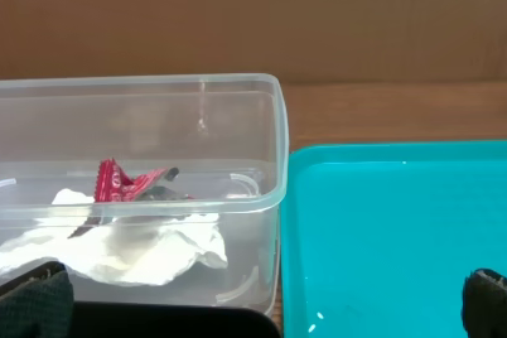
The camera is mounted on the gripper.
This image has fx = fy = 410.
Distance from the claw tips to the white napkin at (121,254) is estimated at 8.1 in.
For the fingers to line up with the teal tray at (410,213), the hand should shift 4.8 in to the right.
Depth-wise, along the approach, the teal tray lies in front of the fingers by 8.8 in.
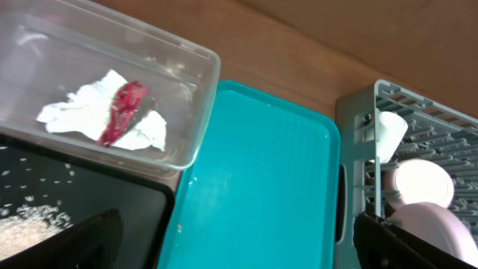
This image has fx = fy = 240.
Distance from the claw tips to the teal tray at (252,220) is estimated at 13.8 in.
For the fingers to line up with the white napkin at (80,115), the hand should shift 9.0 in to the left.
Depth-wise, along the approach, the white napkin lies in front of the fingers by 9.9 in.
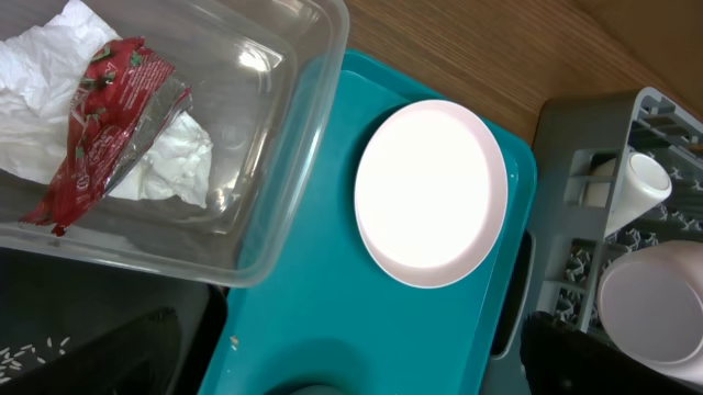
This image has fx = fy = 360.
Distance from the claw tips to the red snack wrapper is estimated at 7.9 in.
For the fingers to line up with the white napkin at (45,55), the hand should shift 7.4 in to the left.
Depth-wise, along the approach, the teal tray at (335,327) lies in front of the fingers by 7.2 in.
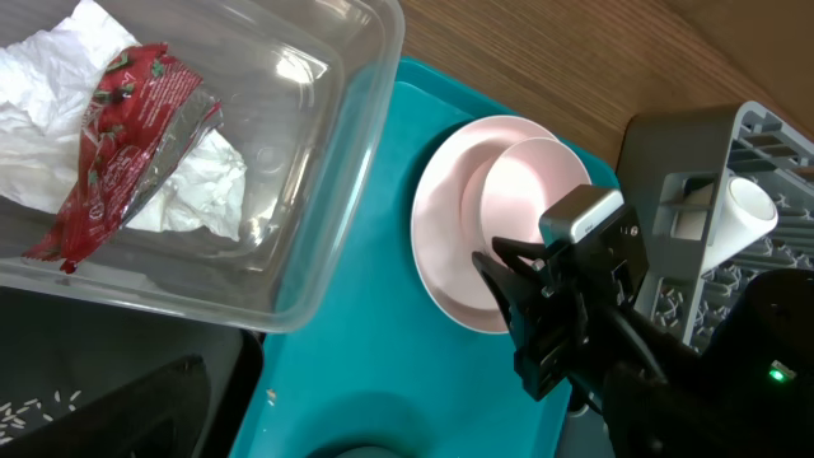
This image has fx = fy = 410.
Distance from the claw tips to the white napkin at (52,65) is estimated at 10.0 in.
For the fingers to line up with the teal tray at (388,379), the hand should shift 0.7 in to the left.
Depth-wise, along the approach, the teal tray lies in front of the fingers by 7.2 in.
